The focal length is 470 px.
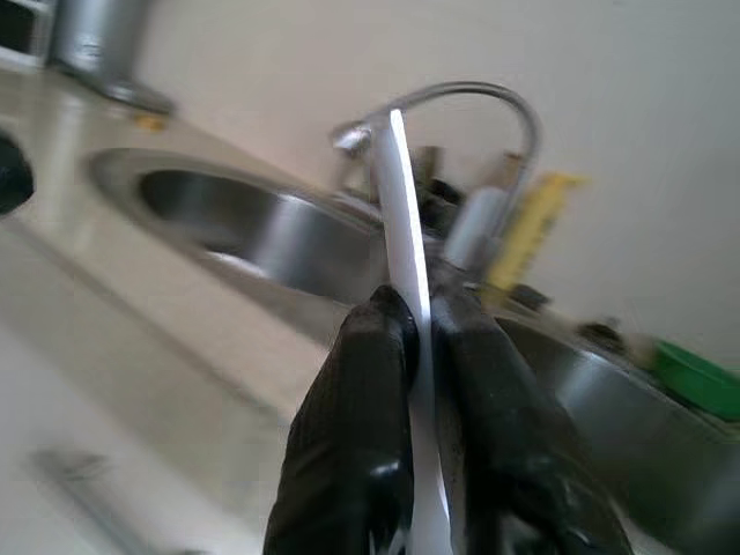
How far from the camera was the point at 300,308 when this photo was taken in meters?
0.354

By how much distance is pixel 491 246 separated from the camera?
2.205 ft

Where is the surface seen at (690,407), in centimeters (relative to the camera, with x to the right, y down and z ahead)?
(38.4, 16.1, 55.8)

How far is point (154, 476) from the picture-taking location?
286mm

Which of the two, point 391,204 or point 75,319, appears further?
point 75,319

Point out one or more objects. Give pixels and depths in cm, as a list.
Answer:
- thin white utensil (404,220): 8.8 cm

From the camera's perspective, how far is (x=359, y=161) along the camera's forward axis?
77.7cm

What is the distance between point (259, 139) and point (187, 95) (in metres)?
0.199

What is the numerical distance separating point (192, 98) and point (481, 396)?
3.357ft

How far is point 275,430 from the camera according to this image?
0.242 meters

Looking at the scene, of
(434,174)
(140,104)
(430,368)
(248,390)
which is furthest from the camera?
(140,104)

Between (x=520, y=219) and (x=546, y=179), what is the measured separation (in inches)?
2.70

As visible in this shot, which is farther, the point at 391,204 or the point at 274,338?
the point at 274,338

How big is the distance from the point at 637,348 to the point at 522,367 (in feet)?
2.349

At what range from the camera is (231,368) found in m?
0.255

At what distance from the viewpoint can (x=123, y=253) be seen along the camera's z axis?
32.2cm

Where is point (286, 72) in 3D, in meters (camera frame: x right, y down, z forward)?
(-0.153, -0.367, 0.857)

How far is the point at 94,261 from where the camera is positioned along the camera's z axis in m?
0.297
